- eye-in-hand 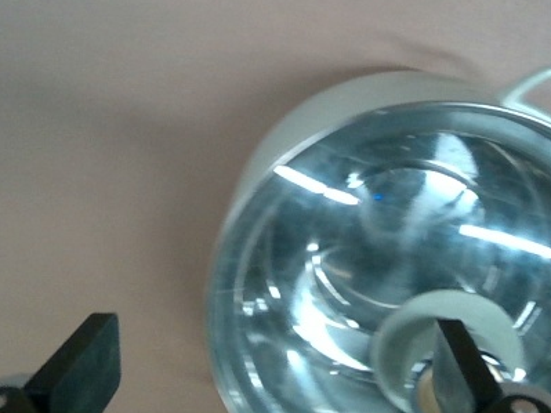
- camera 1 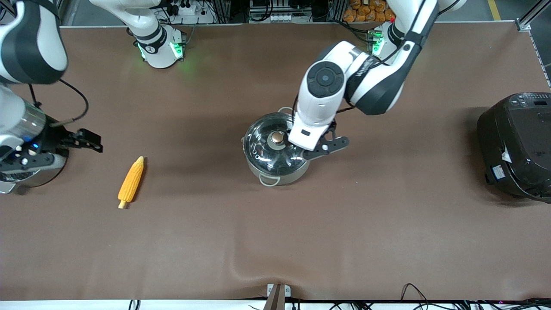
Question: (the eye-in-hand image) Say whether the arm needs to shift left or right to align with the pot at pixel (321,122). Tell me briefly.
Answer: Right, no doubt.

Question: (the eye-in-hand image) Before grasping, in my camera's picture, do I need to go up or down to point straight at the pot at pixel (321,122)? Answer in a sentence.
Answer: Shift up.

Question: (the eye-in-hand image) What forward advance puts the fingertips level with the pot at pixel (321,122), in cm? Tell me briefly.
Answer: Something like 11.3 cm.

